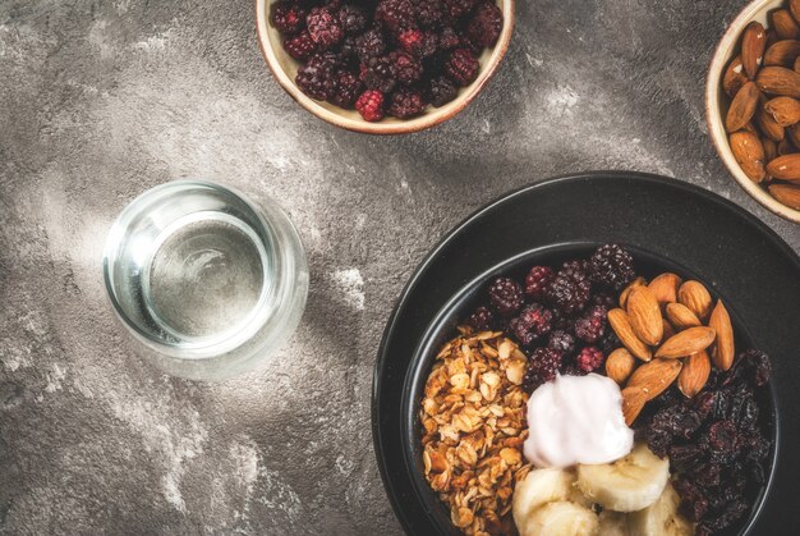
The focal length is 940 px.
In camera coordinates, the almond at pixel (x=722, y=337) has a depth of 31.8 centimetres.
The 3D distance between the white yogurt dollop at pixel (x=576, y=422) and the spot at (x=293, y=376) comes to 11.3 centimetres.
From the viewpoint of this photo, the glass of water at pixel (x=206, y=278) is 33.6 centimetres away.
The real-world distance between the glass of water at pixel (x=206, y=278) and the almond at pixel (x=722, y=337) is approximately 18.0 centimetres.
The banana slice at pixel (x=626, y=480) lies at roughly 31.1 centimetres from the camera.
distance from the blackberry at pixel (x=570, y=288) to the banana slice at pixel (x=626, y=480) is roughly 6.6 centimetres
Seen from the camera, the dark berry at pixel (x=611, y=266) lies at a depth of 32.7 centimetres.
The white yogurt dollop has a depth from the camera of 31.8 centimetres.
